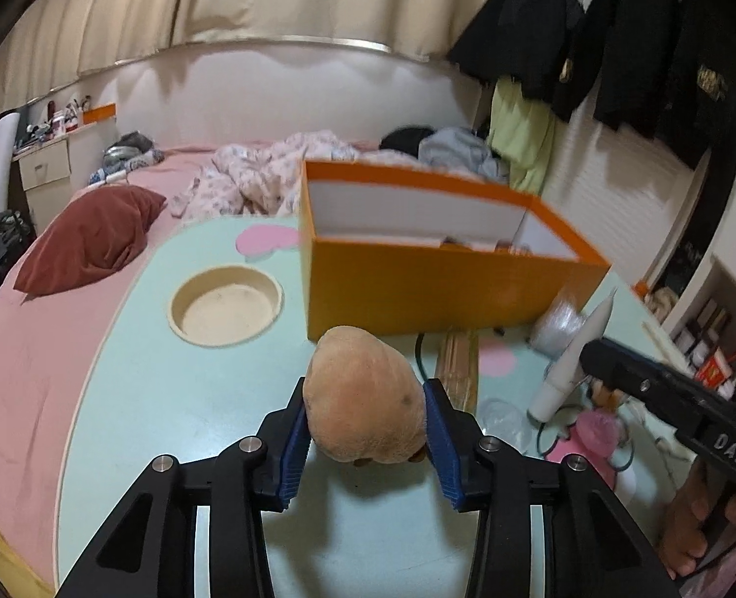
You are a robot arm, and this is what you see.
Operator: Is it the case that the orange box @ (433,295) is closer to the camera than the plush toy @ (364,403)?
Robot: no
Operator: Is it the case that pixel (444,151) is closer to the camera than pixel (168,369)?
Robot: no
Operator: Is it the case that pixel (546,184) is closer to the camera than pixel (219,293)?
Robot: no
Operator: Is it the case that pixel (388,325) is closer to the camera than pixel (528,78)?
Robot: yes
Operator: Could you estimate how far pixel (304,300) is from the camera?
Robot: 19.3 centimeters
